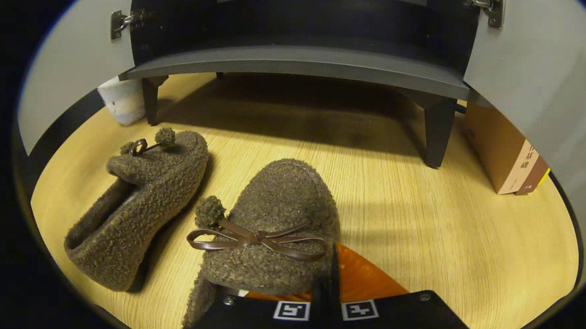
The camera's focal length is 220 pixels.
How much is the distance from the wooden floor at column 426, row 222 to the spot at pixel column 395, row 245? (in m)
0.047 meters
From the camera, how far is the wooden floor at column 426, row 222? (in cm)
17.8 centimeters
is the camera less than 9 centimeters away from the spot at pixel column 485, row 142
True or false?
False
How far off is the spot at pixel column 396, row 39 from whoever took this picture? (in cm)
32.7 centimeters
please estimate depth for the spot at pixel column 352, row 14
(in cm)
31.5 centimeters
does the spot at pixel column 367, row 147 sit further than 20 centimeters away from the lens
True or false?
True
